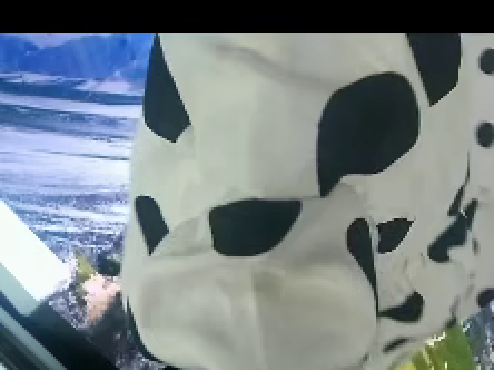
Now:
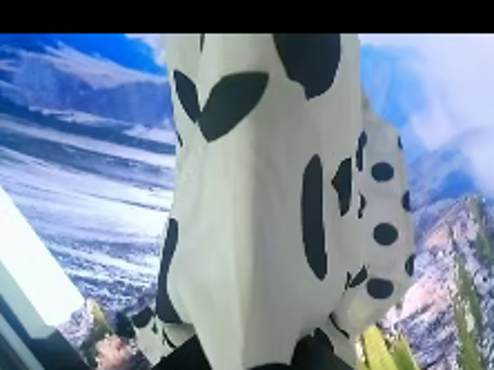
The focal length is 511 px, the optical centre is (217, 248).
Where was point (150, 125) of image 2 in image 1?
[101, 78]
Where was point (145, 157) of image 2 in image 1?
[100, 109]
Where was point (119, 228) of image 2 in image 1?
[82, 181]
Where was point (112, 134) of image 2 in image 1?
[64, 91]
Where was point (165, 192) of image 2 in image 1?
[125, 142]
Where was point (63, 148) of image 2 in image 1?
[17, 109]
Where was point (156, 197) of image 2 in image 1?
[116, 147]
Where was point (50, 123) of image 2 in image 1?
[1, 87]
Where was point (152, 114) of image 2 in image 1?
[102, 67]
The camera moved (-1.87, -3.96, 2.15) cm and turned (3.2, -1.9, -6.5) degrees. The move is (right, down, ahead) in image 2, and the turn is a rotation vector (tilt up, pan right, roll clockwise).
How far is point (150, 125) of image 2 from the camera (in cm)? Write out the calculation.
In image 1: (101, 78)
Lens distortion: small
Corrected for the turn = (101, 78) rotated by (-3.2, 1.9, 6.5) degrees = (138, 99)
Shift in y = 99 - 125 = -26 px
Pixels from centre = 99 - 248 = -149 px
Depth = (focal length · move down - pixels from centre · move ahead) / shift = (511 · (-3.96) - (-149) · 2.15) / (-26) = (-2023.56 - (-320.35)) / (-26) = -1703.21 / (-26) = 65.5 cm
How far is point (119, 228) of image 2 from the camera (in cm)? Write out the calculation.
In image 1: (82, 181)
Lens distortion: small
Corrected for the turn = (82, 181) rotated by (-3.2, 1.9, 6.5) degrees = (107, 197)
Shift in y = 197 - 228 = -31 px
Pixels from centre = 197 - 248 = -51 px
Depth = (focal length · move down - pixels from centre · move ahead) / shift = (511 · (-3.96) - (-51) · 2.15) / (-31) = (-2023.56 - (-109.65)) / (-31) = -1913.91 / (-31) = 61.7 cm
